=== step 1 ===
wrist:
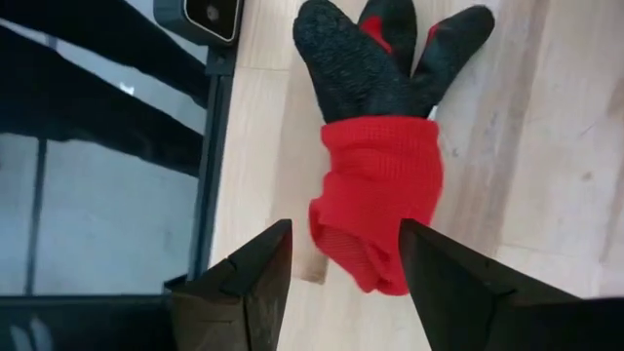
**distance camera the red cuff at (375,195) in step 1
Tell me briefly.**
14.0cm from the camera.

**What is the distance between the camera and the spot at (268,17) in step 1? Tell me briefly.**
Roughly 21.9cm from the viewpoint.

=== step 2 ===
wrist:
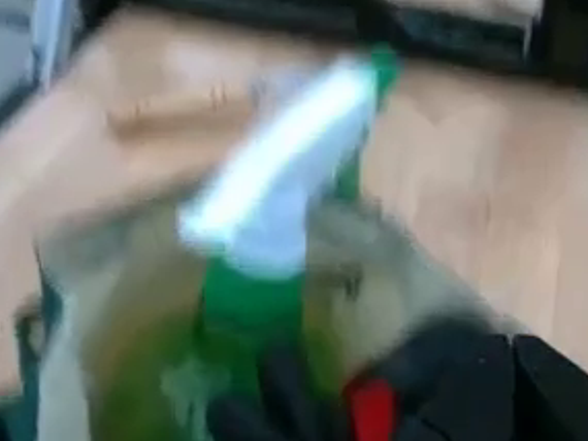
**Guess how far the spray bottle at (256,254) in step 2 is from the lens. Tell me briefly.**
Depth: 20.1cm.

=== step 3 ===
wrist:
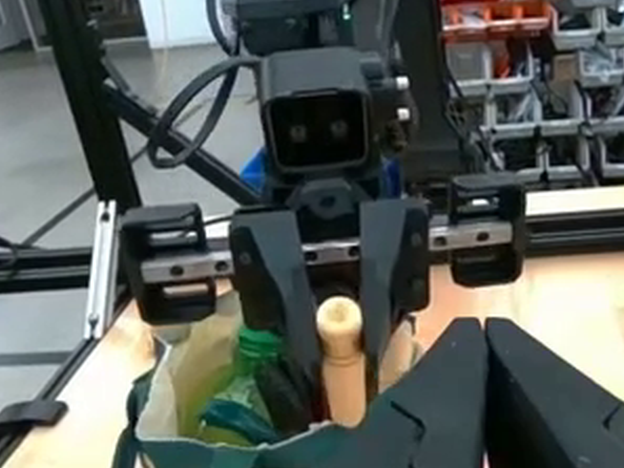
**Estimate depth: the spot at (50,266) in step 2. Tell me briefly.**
The camera is 21.7cm from the spot at (50,266) in step 2.

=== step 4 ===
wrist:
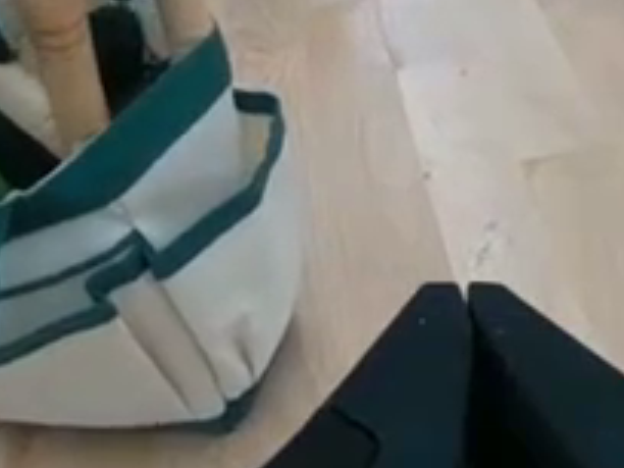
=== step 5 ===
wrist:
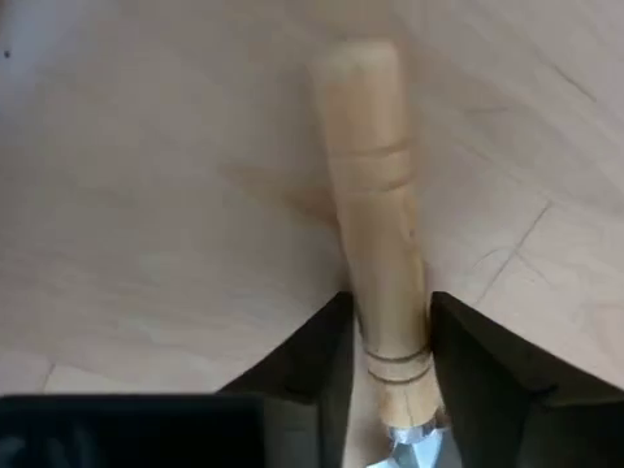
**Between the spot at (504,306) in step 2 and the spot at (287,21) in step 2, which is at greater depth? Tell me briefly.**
The spot at (287,21) in step 2 is more distant.

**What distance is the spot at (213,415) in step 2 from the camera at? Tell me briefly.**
That's 18.8cm.

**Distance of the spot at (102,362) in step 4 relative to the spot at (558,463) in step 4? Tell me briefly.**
It's about 29.4cm.

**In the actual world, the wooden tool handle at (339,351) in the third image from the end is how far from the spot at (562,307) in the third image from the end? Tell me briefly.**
Around 45.4cm, point to point.

